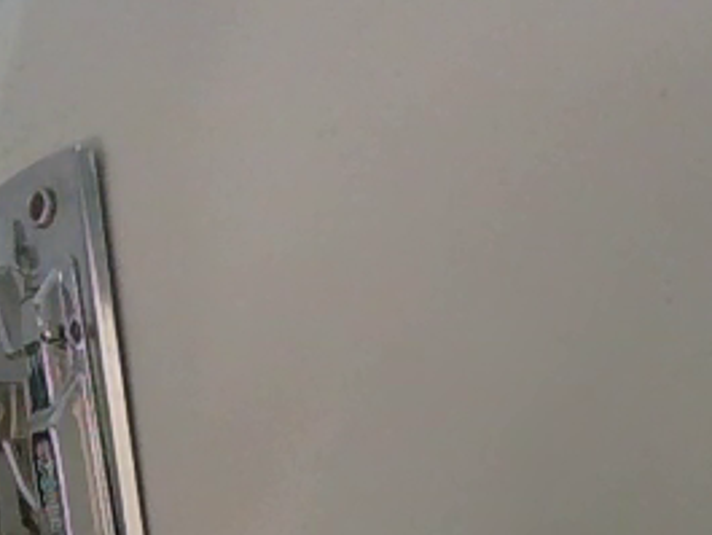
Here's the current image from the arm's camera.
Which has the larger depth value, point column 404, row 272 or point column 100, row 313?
Point column 100, row 313.

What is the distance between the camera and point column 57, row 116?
0.157 meters.

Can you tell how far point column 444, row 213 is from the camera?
0.111 meters.

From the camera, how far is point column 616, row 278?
0.098 meters.

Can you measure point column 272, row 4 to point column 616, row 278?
0.058 meters.

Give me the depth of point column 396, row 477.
0.112 meters.

